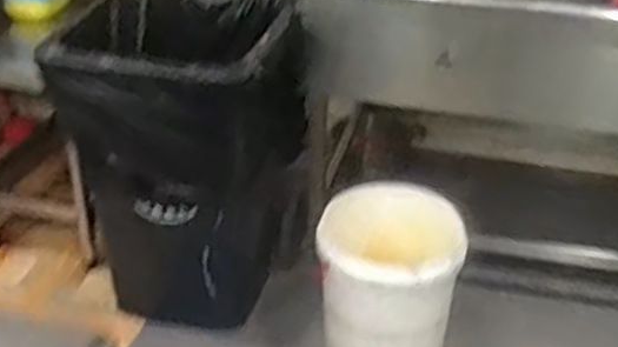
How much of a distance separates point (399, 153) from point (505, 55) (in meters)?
0.435

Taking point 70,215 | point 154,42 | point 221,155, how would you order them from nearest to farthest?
point 221,155 < point 154,42 < point 70,215

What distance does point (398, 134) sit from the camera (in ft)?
8.276

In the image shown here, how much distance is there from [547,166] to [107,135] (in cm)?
146.0

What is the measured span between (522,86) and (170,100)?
1.274 metres

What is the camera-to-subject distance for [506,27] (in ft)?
7.790

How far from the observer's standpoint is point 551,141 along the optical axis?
2.513m

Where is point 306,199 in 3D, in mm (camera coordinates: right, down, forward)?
(-6, 67, 2135)

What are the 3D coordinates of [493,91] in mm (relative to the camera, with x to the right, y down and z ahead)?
(566, -252, 2504)

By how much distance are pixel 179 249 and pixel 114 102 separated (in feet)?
1.261

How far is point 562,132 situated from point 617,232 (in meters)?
0.382

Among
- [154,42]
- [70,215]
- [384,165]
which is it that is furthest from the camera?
[384,165]

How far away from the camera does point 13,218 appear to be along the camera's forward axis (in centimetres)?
222.6

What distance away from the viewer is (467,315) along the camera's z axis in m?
1.838

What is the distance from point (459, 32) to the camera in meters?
2.451

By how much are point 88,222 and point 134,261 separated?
19.4 cm

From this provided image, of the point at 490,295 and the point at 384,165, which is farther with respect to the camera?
the point at 384,165

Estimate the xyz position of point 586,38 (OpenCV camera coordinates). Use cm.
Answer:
(78.0, -38.0, 229.0)

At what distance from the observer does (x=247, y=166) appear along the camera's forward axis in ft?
5.767

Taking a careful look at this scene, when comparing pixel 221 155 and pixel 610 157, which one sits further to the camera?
pixel 610 157

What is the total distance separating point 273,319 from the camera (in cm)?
196.4

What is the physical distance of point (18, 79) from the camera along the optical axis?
2381 millimetres

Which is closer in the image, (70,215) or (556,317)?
(556,317)
